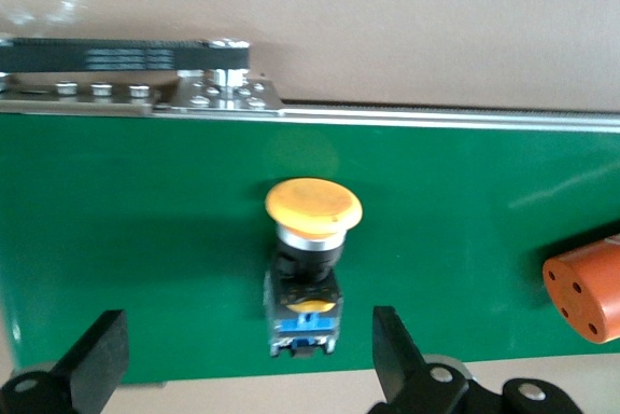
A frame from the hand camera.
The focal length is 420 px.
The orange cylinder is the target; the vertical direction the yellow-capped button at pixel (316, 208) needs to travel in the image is down.
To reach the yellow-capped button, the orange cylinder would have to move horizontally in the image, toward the left.
